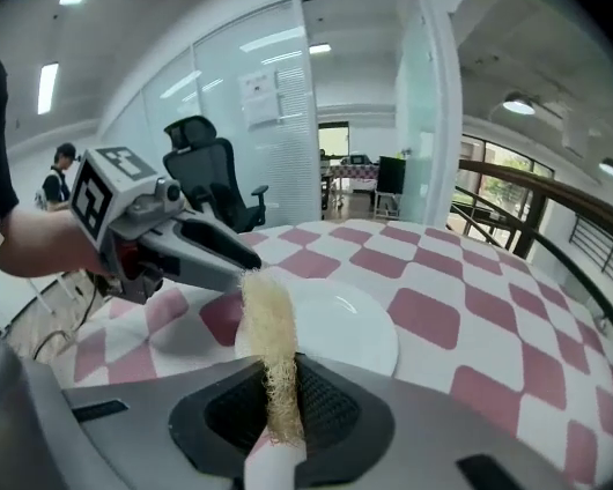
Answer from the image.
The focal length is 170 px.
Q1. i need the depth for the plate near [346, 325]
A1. 165 mm

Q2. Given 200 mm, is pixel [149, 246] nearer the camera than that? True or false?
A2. true

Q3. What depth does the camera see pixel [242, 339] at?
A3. 144 mm

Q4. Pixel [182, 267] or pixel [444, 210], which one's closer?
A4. pixel [182, 267]

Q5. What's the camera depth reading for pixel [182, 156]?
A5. 797 mm

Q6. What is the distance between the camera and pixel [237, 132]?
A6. 1321 mm

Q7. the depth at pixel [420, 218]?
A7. 1335 mm

